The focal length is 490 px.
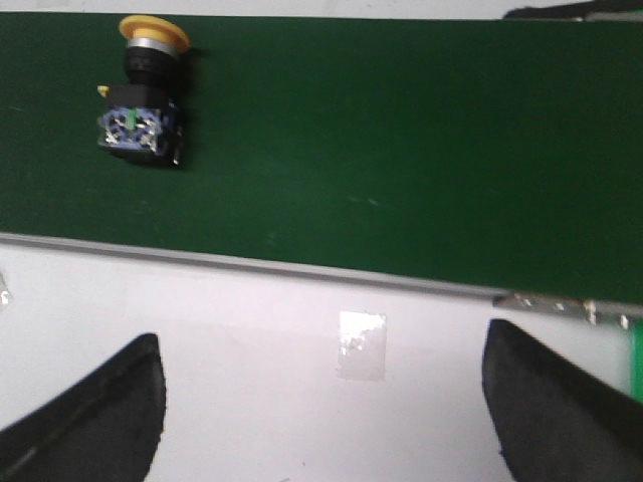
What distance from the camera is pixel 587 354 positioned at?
0.307m

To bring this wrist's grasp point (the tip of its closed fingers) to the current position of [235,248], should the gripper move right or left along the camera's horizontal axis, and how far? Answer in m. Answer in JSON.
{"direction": "left", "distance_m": 0.050}

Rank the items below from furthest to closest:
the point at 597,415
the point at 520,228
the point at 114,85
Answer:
the point at 114,85
the point at 520,228
the point at 597,415

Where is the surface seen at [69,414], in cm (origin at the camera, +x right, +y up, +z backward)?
(-4.0, -3.0, -8.0)

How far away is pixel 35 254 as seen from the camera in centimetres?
38.0

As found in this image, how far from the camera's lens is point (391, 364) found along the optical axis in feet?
1.059

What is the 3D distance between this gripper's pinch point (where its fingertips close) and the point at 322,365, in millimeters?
221

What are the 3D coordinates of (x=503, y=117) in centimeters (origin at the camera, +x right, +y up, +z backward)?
(10.2, 6.1, -27.4)

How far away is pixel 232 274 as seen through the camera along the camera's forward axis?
0.354m

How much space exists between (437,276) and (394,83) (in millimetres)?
114

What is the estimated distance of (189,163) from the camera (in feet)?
0.979

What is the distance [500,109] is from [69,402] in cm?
25.7

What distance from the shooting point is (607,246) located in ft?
0.824

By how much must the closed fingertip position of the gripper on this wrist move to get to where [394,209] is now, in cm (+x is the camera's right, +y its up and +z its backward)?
(3.9, 4.3, -15.6)

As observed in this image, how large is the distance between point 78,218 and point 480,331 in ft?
0.853

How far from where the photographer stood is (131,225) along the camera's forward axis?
0.295 metres

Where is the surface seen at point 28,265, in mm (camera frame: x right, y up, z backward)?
(-220, -28, -379)

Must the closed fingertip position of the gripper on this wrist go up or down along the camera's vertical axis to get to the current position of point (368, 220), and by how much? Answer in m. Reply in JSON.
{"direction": "up", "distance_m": 0.037}

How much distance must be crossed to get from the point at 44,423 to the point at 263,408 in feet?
0.874

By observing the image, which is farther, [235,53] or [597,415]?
[235,53]

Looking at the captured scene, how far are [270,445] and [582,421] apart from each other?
0.278m

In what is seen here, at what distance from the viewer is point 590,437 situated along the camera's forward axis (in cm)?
7.5

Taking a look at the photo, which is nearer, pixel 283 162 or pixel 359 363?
pixel 283 162

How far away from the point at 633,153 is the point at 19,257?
1.361 ft

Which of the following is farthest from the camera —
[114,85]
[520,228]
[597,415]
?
[114,85]

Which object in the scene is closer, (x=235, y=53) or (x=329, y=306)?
(x=235, y=53)

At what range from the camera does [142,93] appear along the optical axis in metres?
0.281
